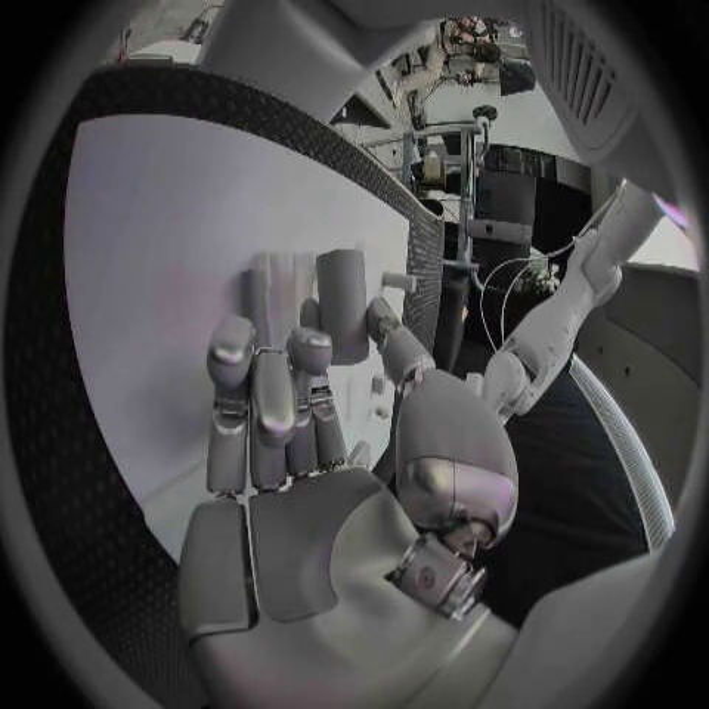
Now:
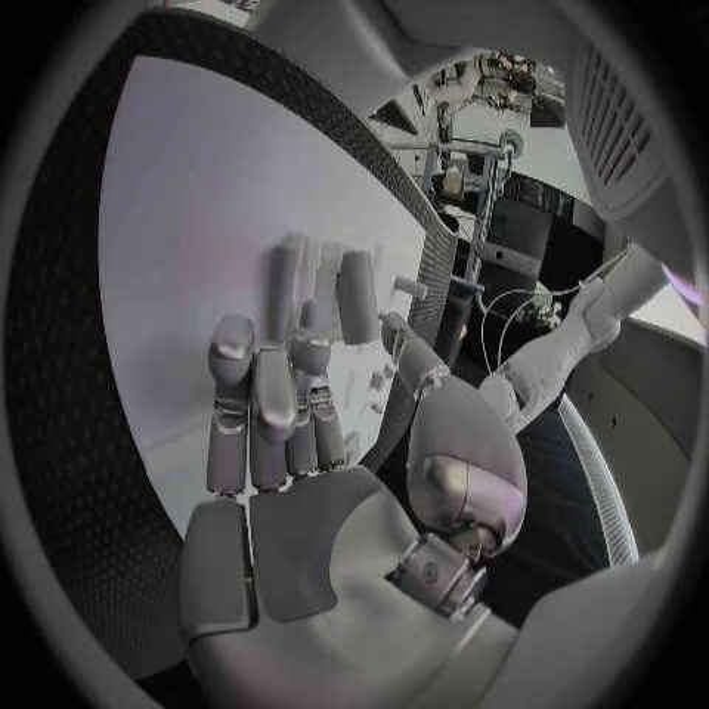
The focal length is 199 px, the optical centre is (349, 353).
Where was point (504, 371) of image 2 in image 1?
[509, 346]
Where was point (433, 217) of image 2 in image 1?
[416, 206]
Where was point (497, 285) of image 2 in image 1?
[491, 260]
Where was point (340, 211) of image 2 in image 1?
[309, 220]
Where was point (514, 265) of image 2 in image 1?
[506, 235]
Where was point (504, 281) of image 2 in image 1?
[498, 254]
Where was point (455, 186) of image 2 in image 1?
[436, 171]
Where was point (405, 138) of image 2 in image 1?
[379, 134]
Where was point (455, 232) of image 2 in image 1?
[441, 216]
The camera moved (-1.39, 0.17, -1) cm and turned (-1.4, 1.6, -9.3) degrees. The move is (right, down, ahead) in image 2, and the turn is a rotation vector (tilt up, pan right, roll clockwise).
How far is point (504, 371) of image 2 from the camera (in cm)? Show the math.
In image 1: (509, 346)
Lens distortion: too large to triangulate
Depth ≈ 35.5 cm
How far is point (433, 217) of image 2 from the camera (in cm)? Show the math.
In image 1: (416, 206)
Lens distortion: too large to triangulate
Depth ≈ 32.9 cm
